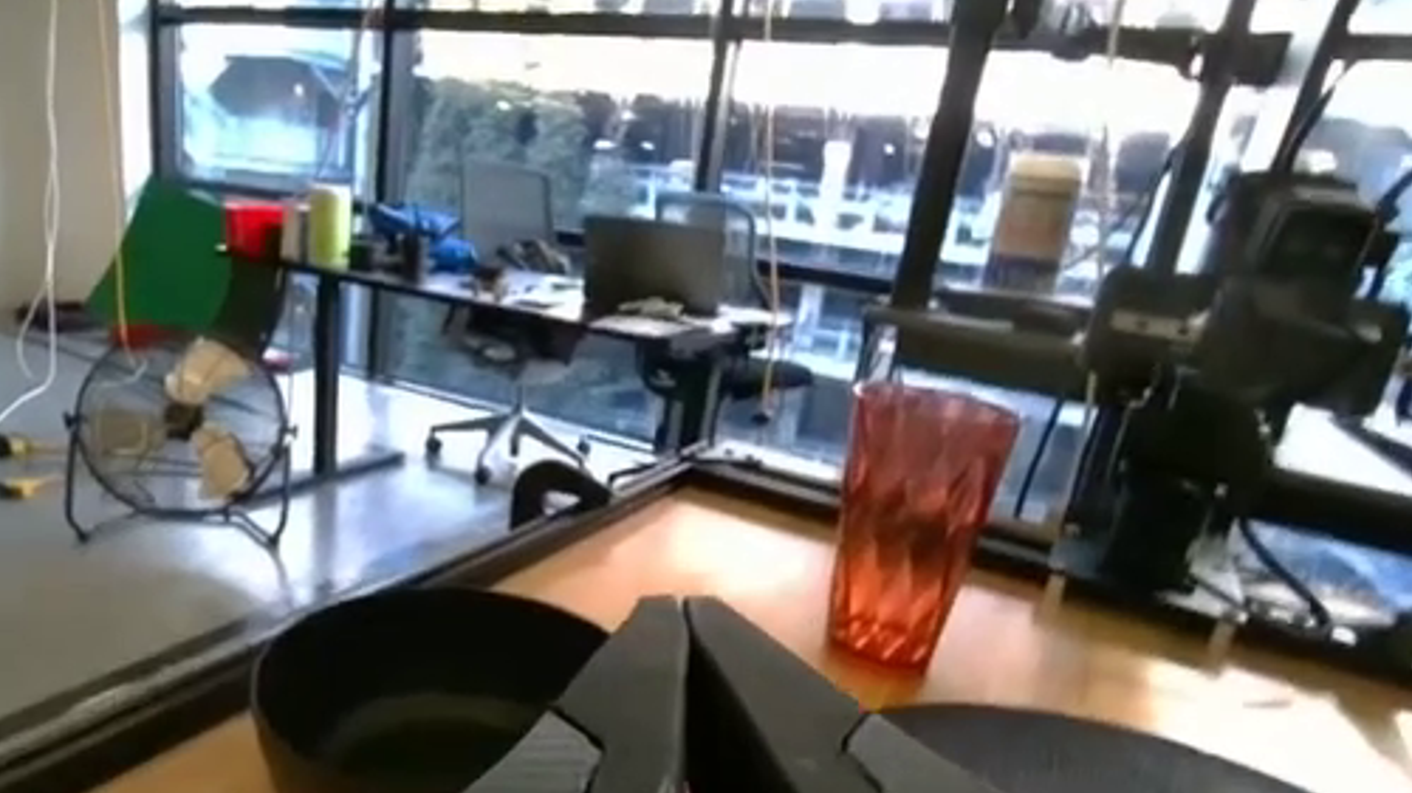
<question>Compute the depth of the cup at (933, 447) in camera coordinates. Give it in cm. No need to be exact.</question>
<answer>50</answer>
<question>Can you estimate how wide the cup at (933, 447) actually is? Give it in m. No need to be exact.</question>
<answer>0.07</answer>
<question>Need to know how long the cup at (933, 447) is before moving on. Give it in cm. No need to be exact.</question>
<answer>16</answer>
